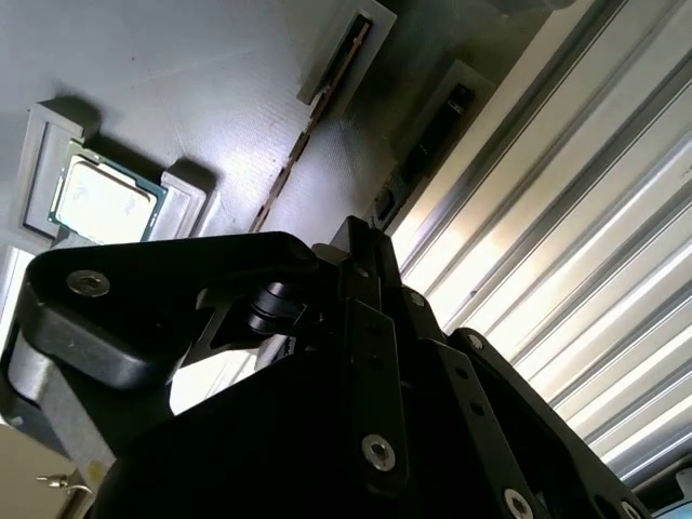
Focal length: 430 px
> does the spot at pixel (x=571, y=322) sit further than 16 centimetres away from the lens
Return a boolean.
true
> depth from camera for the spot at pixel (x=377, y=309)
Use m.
0.103 metres
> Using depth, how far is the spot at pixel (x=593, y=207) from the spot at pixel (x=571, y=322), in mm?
61 millimetres
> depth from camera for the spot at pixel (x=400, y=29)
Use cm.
14.1 centimetres
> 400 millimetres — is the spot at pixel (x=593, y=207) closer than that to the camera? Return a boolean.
true
